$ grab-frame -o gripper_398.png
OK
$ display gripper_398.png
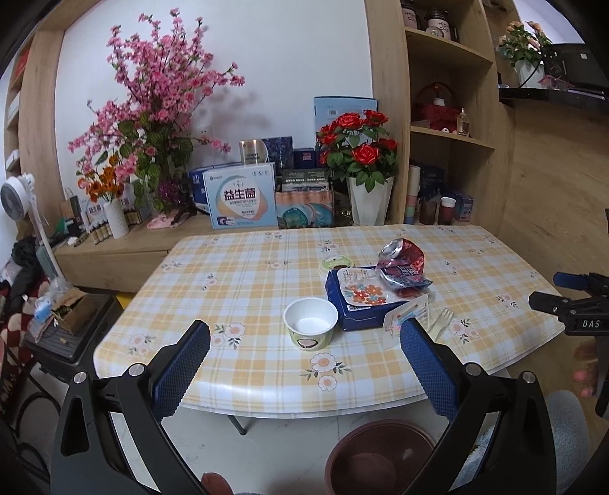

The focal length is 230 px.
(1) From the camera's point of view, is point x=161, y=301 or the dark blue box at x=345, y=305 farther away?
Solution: point x=161, y=301
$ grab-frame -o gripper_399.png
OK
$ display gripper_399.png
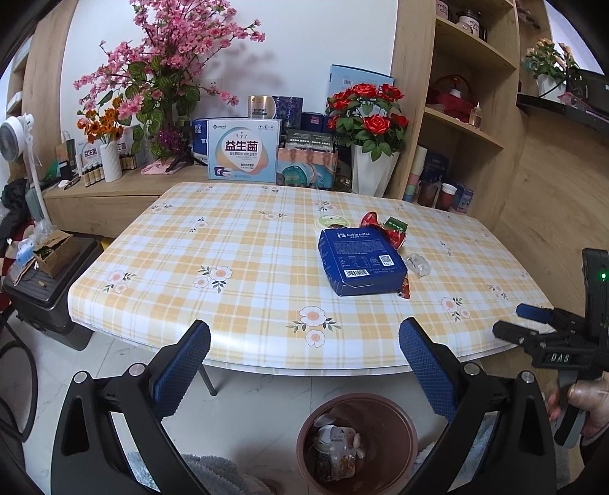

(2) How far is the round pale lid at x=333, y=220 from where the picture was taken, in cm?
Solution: 54.6
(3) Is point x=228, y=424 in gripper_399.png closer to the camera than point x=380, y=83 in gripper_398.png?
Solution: Yes.
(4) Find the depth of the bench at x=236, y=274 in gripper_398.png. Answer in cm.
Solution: 56.5
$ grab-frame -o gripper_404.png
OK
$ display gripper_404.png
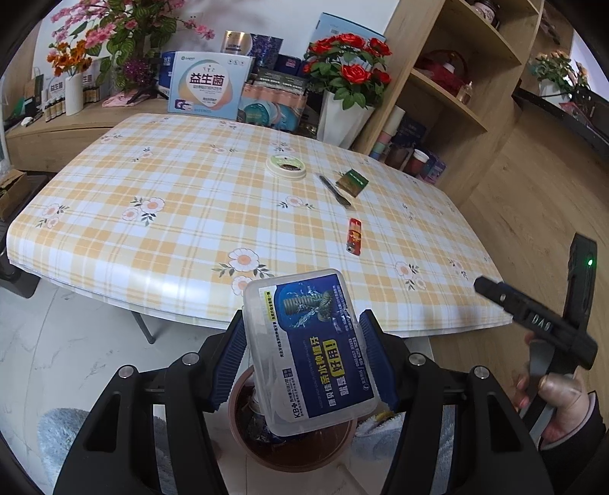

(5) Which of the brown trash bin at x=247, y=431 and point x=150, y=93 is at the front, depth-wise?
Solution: brown trash bin at x=247, y=431
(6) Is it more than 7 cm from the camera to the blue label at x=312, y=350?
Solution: Yes.
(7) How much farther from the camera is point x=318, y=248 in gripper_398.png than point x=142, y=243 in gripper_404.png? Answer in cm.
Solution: 41.3
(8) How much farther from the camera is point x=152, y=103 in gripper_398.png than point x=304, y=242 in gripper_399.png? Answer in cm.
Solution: 18.6
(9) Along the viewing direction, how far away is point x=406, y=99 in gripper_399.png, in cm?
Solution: 66.4
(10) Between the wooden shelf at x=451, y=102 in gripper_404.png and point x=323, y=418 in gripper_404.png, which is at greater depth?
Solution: wooden shelf at x=451, y=102 in gripper_404.png
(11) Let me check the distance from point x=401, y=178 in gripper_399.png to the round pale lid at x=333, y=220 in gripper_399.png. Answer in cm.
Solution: 39.0
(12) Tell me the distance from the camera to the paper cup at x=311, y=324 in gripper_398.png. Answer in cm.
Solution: 40.1
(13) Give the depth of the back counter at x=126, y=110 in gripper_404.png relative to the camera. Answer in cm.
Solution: 58.2
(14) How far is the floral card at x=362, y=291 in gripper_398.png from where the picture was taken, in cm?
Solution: 41.4
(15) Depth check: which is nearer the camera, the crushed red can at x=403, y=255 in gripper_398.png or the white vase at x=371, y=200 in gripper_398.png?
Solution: crushed red can
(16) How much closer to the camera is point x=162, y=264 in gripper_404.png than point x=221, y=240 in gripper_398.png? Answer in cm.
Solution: 49.8
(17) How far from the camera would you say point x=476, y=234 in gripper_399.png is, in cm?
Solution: 66.9
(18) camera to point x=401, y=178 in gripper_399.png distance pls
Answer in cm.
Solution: 74.6
